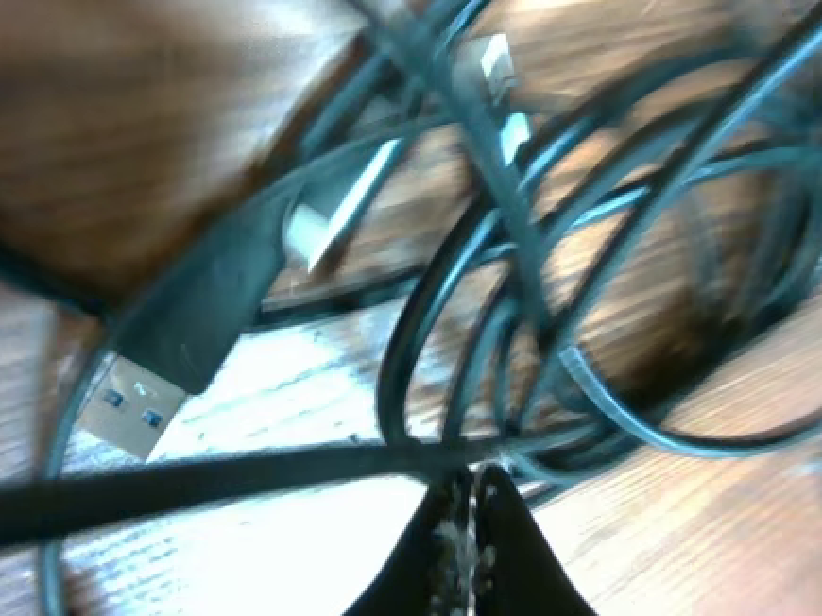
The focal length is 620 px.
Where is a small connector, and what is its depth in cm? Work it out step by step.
Pixel: (129, 410)
Opposite edges: (96, 387), (164, 428)
Span in the image = √((164 - 96)² + (428 - 387)²) = 79 px
Physical span ≈ 1.3 cm
Distance from the camera = focal length × physical span / span in the image = 620 × 1.3 / 79 = 10.2 cm
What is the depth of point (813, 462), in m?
0.228
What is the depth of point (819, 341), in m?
0.197
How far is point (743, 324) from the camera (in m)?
0.174
